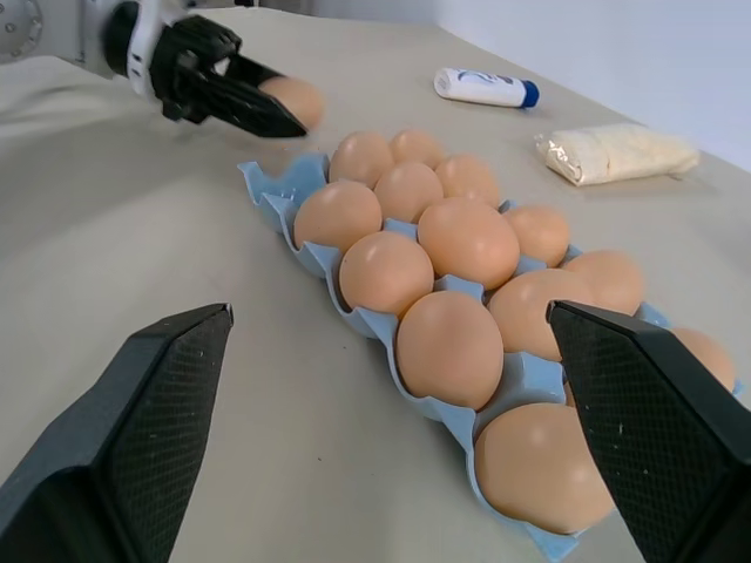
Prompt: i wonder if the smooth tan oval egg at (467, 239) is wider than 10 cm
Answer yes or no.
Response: No.

